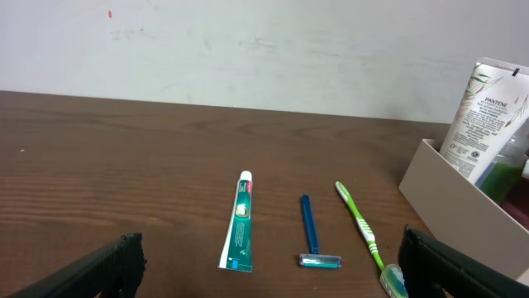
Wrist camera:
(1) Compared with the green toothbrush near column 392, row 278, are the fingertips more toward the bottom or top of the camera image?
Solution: top
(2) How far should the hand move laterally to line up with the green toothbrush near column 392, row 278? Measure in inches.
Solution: 4.9 in right
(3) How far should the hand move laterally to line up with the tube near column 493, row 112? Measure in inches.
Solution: 10.0 in right
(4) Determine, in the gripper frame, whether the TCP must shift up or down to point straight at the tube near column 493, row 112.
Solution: down
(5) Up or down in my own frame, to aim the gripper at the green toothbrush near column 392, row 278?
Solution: down
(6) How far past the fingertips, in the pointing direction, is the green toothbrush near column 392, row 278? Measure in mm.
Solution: 111 mm
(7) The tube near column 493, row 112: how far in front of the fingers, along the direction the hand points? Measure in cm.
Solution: 21.5 cm
